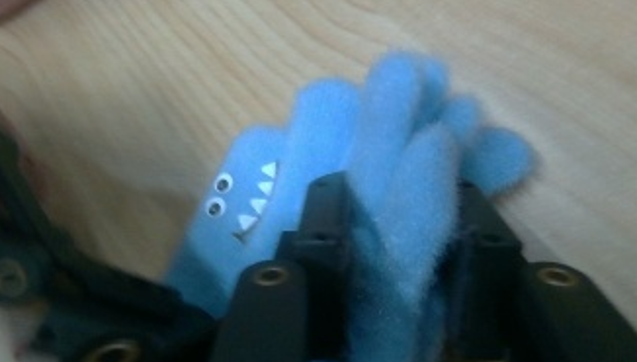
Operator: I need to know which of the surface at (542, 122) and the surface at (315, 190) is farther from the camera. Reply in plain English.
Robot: Comparing the surface at (315, 190) and the surface at (542, 122), the more distant object is the surface at (542, 122).
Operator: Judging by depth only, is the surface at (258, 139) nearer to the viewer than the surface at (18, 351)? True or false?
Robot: true
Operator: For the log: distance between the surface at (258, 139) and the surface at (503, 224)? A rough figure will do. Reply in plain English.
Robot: The distance separating the surface at (258, 139) and the surface at (503, 224) is roughly 7 cm.
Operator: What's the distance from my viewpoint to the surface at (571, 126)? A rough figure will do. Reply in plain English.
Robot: The range from the camera to the surface at (571, 126) is 11 cm.
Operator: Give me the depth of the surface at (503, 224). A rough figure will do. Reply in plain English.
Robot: From where the picture was taken, the surface at (503, 224) is about 7 cm away.
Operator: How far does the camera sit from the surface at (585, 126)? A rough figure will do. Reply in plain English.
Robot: The camera sees the surface at (585, 126) at a depth of 11 cm.
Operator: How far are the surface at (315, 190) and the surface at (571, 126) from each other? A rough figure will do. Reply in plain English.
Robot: The real-world distance between the surface at (315, 190) and the surface at (571, 126) is approximately 7 cm.
